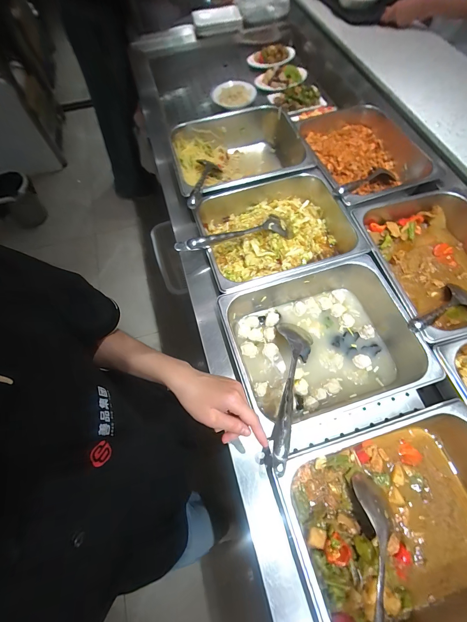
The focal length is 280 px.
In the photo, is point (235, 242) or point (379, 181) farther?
point (379, 181)

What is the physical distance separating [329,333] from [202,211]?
0.43 m

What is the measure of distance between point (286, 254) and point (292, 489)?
459 mm

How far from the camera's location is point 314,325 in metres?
0.59

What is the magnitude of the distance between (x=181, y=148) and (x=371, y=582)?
0.97 meters

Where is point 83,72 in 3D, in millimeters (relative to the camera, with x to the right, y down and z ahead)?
(-1033, -1643, 1921)

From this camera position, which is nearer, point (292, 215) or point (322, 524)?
point (322, 524)

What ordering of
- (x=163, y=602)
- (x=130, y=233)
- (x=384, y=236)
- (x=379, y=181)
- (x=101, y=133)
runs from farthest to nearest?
(x=101, y=133) → (x=130, y=233) → (x=163, y=602) → (x=379, y=181) → (x=384, y=236)

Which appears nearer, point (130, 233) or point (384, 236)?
point (384, 236)

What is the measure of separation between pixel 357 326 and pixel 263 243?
0.906 ft

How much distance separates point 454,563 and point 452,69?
3.853 ft

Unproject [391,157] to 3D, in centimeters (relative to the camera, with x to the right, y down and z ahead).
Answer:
(43.5, -42.2, 76.7)

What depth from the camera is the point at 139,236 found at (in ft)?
5.73

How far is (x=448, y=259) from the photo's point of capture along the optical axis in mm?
620

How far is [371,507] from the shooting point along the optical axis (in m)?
0.41

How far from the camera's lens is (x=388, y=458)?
482 mm

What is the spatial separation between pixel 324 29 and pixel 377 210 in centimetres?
88.8

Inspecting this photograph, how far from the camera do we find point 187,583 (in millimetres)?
1039

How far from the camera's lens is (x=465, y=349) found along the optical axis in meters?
0.52

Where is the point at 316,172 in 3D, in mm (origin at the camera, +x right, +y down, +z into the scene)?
(195, -326, 660)

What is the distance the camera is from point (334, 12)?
3.072ft

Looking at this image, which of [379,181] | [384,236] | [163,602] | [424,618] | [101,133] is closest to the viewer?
[424,618]

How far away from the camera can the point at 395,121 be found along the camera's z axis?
0.76 m
